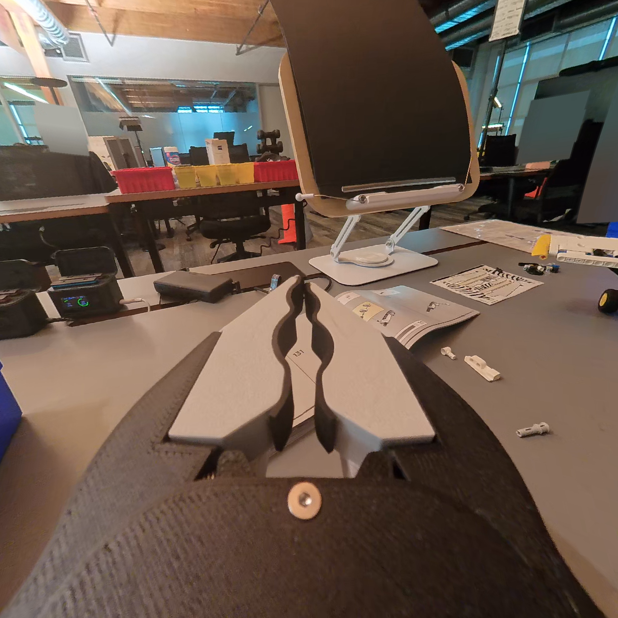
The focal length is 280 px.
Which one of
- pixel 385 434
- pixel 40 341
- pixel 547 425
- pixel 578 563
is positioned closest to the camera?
pixel 385 434

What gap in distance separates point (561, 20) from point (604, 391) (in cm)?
791.7

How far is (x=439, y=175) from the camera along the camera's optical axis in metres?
0.452

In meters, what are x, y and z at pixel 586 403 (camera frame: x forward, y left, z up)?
(0.243, -0.241, -0.082)

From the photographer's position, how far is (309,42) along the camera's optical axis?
1.283 feet

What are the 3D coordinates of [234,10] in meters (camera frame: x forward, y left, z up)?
(4.955, 1.325, 5.255)

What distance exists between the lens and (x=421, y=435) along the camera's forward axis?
2.56 inches

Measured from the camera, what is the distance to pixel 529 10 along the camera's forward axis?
14.318 ft

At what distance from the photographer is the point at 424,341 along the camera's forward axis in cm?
33.2

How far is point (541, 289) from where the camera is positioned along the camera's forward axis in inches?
17.23

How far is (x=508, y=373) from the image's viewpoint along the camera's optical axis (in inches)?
10.97

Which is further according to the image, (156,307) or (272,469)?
(156,307)

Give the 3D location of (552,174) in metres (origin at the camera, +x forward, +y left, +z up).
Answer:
(1.946, -1.682, 0.931)

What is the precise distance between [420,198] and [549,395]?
12.34 inches

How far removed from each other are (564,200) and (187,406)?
9.624 ft

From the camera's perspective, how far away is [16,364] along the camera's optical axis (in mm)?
323

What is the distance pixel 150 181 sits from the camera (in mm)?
1430

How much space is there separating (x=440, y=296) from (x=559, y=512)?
11.86 inches

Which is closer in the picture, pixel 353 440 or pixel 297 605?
pixel 297 605

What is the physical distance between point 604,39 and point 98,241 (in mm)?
8244

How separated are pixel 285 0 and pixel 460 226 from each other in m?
0.649

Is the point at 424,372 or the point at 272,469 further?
the point at 272,469

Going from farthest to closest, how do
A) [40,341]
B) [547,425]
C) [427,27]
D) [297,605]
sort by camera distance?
[427,27]
[40,341]
[547,425]
[297,605]
